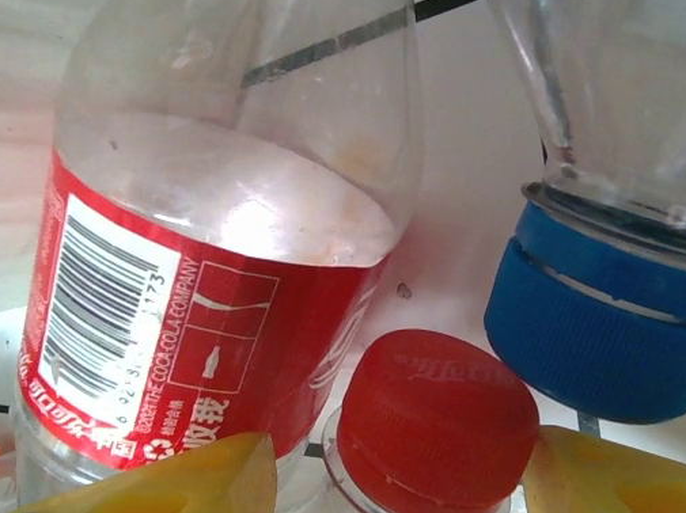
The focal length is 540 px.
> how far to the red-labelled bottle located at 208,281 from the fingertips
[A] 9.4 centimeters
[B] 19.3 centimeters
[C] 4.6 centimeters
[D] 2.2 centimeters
[C] 4.6 centimeters
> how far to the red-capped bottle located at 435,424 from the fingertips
1.9 centimeters
